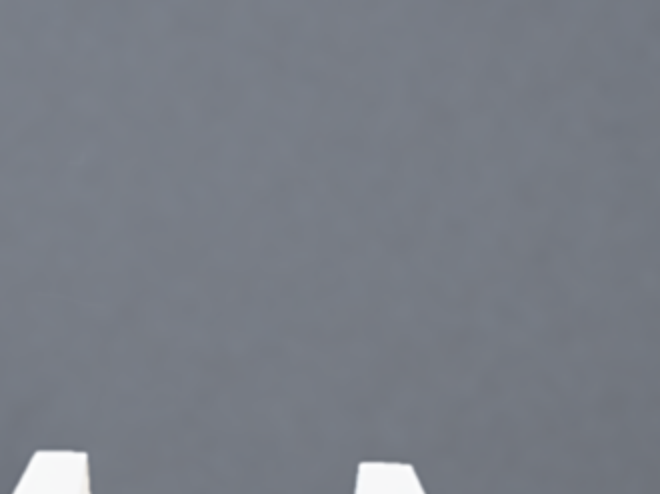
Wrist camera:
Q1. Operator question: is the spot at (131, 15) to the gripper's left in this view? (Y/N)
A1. Y

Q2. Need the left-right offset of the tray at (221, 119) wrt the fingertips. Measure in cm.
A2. 0.2 centimetres left

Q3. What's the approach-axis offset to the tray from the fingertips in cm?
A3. 6.4 centimetres

